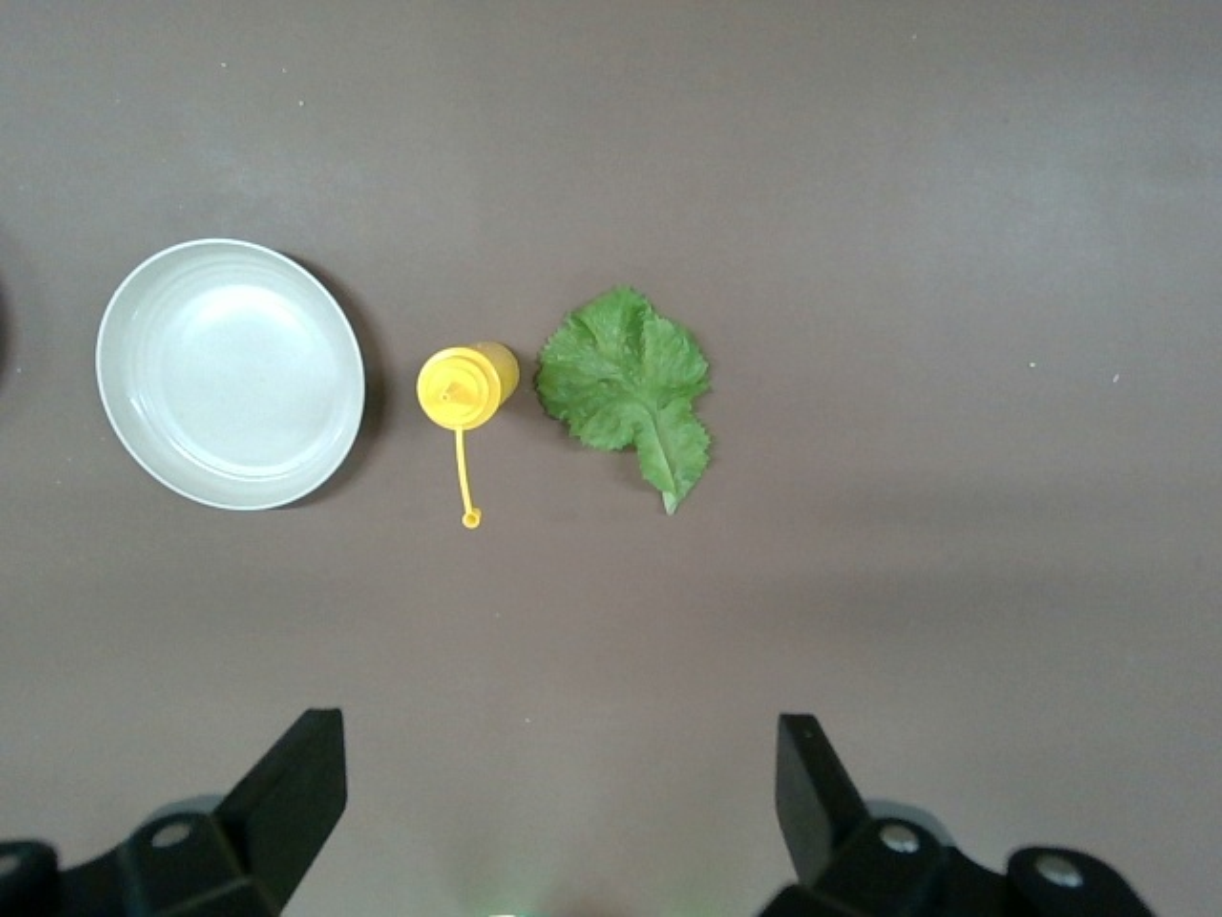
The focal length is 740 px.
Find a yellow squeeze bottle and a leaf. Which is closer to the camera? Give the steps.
Yellow squeeze bottle: pixel (464, 383), depth ≈ 40.9 cm
Leaf: pixel (621, 377), depth ≈ 54.6 cm
Depths: 40.9 < 54.6
Closer: yellow squeeze bottle
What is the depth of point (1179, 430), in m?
0.561
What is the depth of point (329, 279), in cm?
54.8
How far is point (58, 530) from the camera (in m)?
0.589
